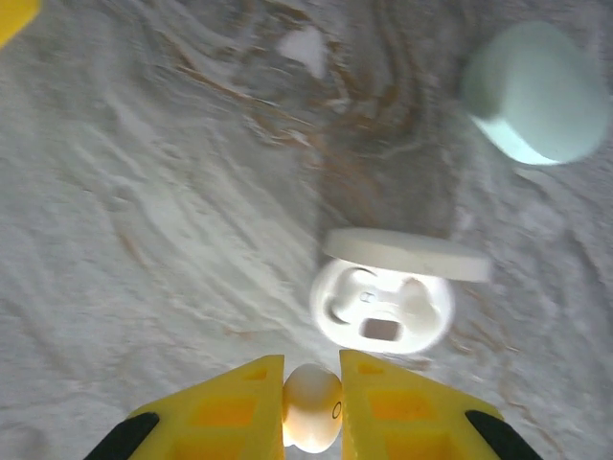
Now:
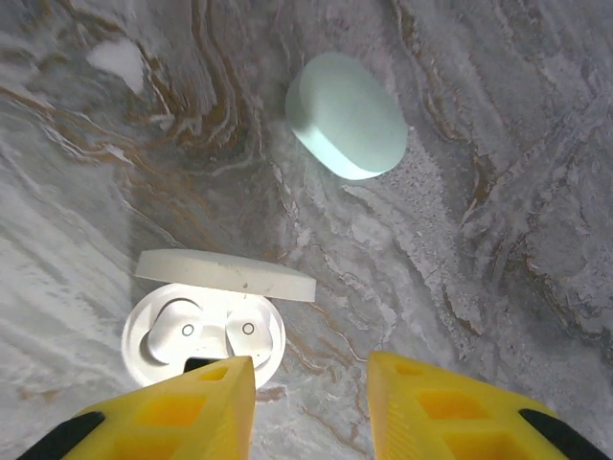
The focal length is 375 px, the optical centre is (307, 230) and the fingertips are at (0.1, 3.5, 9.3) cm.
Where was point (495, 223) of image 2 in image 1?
out of view
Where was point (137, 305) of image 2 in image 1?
[320, 272]
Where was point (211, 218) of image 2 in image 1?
[377, 199]
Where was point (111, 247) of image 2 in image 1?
[291, 221]
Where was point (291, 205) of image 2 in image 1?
[456, 188]
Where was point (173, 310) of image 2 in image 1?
[355, 279]
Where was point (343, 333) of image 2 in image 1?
[496, 319]
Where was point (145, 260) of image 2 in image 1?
[335, 240]
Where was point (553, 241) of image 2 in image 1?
out of view
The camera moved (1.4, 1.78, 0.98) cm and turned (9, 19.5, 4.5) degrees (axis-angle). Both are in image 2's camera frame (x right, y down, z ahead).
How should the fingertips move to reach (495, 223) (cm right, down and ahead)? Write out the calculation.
Match in image 1: out of view, so can't triangulate
Estimated depth ≈ 22.7 cm
Right of the camera = (x - centre x) · depth / focal length = (495 - 307) · 22.7 / 375 = 11.4 cm
Down from the camera = (y - centre y) · depth / focal length = (223 - 230) · 22.7 / 375 = -0.4 cm
From the fingertips = (right, down, depth) - fingertips = (11.4, -0.4, 22.7) - (0.1, 3.5, 9.3) = (11.3, -3.9, 13.4) cm
Would closing now pinch that exact spot? no
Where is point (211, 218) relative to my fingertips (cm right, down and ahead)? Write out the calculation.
Match in image 1: (377, 199)
Lens distortion: small
With the camera's turn undone = (377, 199) rotated by (-9, -19.5, -4.5) degrees = (248, 258)
Parallax in y = 258 - 218 = 40 px
Pixels from centre = 258 - 230 = 28 px
Depth = (focal length · move down - pixels from centre · move ahead) / parallax = (375 · 1.78 - 28 · 0.98) / 40 = (667.5 - 27.44) / 40 = 640.06 / 40 = 16.0 cm
Right of the camera = (x - centre x) · depth / focal length = (211 - 307) · 16.0 / 375 = -4.1 cm
Down from the camera = (y - centre y) · depth / focal length = (218 - 230) · 16.0 / 375 = -0.5 cm
From the fingertips = (right, down, depth) - fingertips = (-4.1, -0.5, 16.0) - (0.1, 3.5, 9.3) = (-4.2, -4.0, 6.7) cm
Would closing now pinch that exact spot? no
